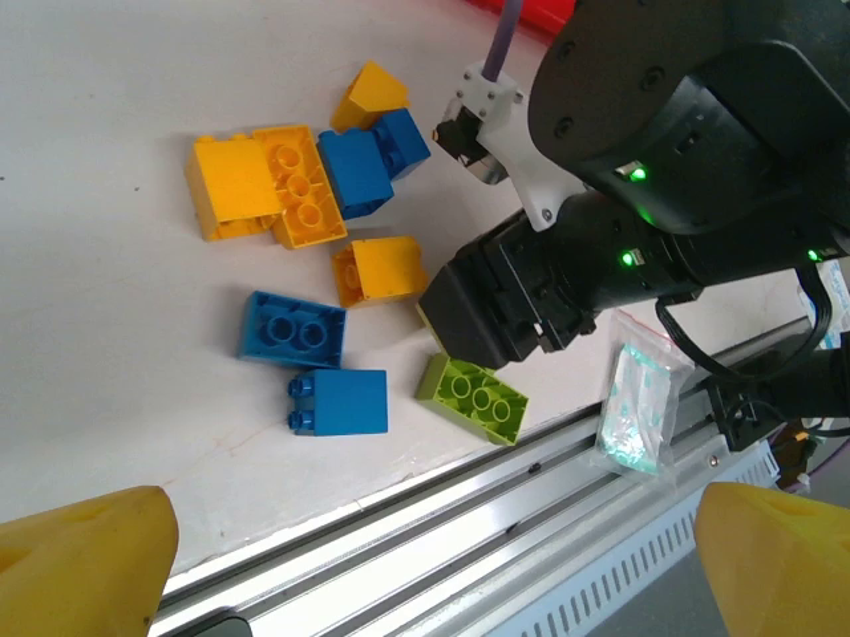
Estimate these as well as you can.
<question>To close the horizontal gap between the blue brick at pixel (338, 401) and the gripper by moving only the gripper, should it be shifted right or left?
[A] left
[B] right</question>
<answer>[A] left</answer>
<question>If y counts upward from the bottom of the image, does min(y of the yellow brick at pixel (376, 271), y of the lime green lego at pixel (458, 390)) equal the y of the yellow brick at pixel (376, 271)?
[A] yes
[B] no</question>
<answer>[B] no</answer>
